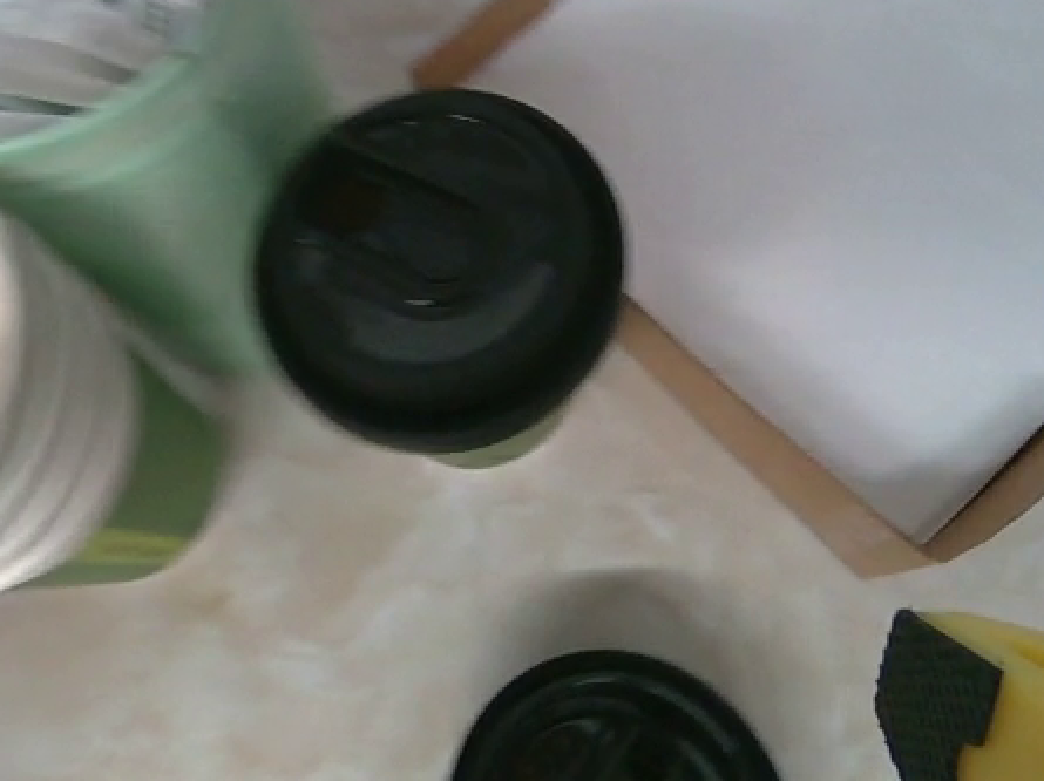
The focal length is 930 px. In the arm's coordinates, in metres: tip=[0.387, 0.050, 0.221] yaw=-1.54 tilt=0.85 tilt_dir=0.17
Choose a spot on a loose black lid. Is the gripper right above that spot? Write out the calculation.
Loose black lid: pixel (620, 772)
Spot straight below the gripper: (537, 680)
Error right in the image ≈ 0.020 m
Error up in the image ≈ -0.023 m
Image right, in the arm's axes = (cos(yaw), sin(yaw)) = (cos(-1.54), sin(-1.54)) = (0.031, -1.000)
Image up, in the arm's axes = (-sin(yaw), cos(yaw)) = (1.000, 0.031)
Move = error right · image right + error up · image up = 0.020 · (0.031, -1.000) + (-0.023) · (1.000, 0.031) = (-0.022, -0.021) m
Target = tip + move = (0.387, 0.050) + (-0.022, -0.021) = (0.365, 0.029) m
Distance to move = √((-0.022)² + (-0.021)²) = 0.030 m
Lined up (within 0.02 m)? 0.030 ≥ 0.02, so no
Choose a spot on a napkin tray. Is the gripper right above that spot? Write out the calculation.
Napkin tray: pixel (855, 137)
Spot straight below the gripper: (537, 680)
Error right in the image ≈ 0.112 m
Error up in the image ≈ 0.166 m
Image right, in the arm's axes = (cos(yaw), sin(yaw)) = (cos(-1.54), sin(-1.54)) = (0.031, -1.000)
Image up, in the arm's axes = (-sin(yaw), cos(yaw)) = (1.000, 0.031)
Move = error right · image right + error up · image up = 0.112 · (0.031, -1.000) + 0.166 · (1.000, 0.031) = (0.169, -0.107) m
Target = tip + move = (0.387, 0.050) + (0.169, -0.107) = (0.556, -0.057) m
Distance to move = √(0.169² + (-0.107)²) = 0.200 m
Lined up (within 0.02 m)? 0.200 ≥ 0.02, so no
